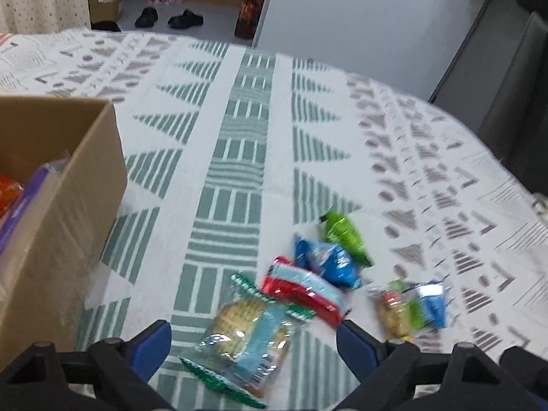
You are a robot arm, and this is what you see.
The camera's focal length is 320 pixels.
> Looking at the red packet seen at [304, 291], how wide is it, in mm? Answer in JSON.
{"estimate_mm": 25}
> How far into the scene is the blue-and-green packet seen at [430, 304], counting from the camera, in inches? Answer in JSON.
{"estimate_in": 8.9}
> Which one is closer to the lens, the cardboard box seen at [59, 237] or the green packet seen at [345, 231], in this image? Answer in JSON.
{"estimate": "cardboard box"}
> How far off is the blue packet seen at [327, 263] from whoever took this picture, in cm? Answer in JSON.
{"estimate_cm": 22.6}
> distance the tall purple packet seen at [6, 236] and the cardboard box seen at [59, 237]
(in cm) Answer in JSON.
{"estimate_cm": 4.6}
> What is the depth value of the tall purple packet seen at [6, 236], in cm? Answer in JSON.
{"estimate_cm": 13.8}
